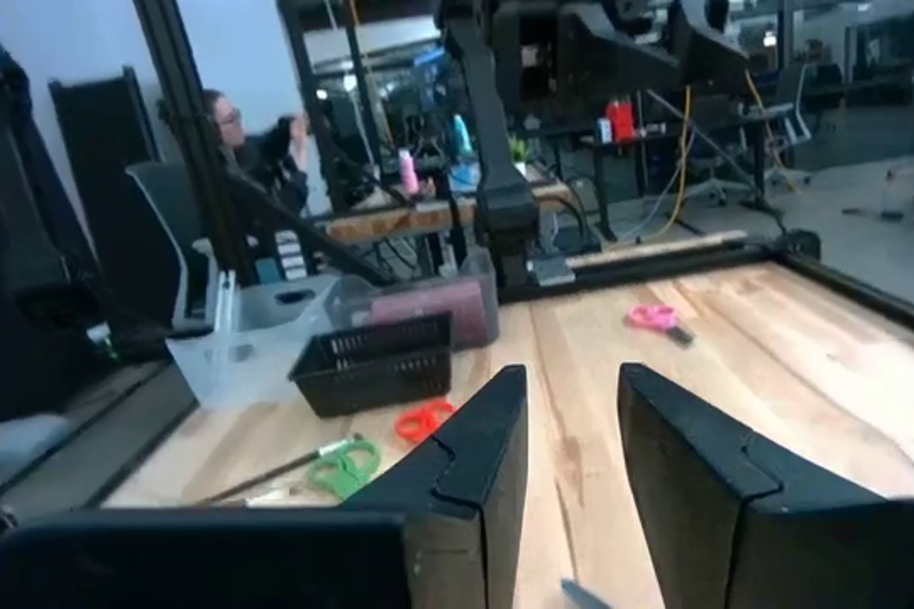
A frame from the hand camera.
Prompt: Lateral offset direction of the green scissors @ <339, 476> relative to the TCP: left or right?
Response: left

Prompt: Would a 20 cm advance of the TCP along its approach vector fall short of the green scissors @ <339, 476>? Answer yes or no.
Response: yes

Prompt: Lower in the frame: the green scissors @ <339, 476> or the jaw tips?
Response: the green scissors @ <339, 476>

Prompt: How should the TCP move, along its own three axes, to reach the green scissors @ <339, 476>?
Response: left by 15.9 cm / down by 22.0 cm / forward by 25.2 cm

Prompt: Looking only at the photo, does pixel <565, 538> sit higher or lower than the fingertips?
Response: lower

